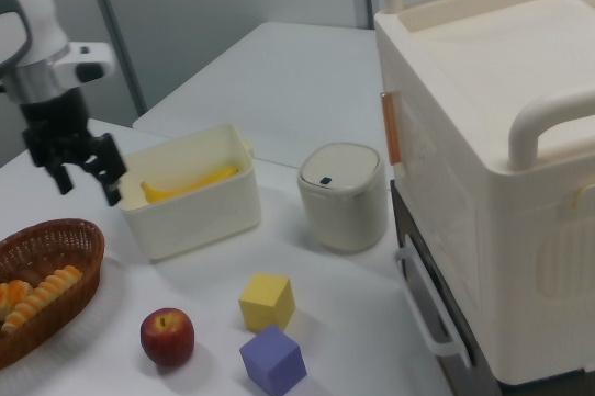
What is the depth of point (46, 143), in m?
0.86
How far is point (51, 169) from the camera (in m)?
0.90
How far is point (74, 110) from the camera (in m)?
0.81
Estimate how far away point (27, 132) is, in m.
0.88
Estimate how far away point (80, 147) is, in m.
0.83
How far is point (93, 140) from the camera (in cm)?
81.7
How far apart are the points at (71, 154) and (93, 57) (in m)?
0.13
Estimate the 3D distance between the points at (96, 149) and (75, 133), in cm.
3.5
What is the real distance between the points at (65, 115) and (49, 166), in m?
0.12
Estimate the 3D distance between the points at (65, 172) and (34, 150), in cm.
5.3
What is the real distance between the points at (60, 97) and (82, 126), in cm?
4.5
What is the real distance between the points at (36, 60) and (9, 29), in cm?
7.2
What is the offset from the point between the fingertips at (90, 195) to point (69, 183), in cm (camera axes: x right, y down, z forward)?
-3.4, -1.5, 2.3
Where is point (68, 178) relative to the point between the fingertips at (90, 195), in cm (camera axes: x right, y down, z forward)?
-3.5, -2.3, 2.0
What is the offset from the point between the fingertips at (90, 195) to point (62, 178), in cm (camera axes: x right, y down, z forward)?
-4.2, -2.3, 1.0
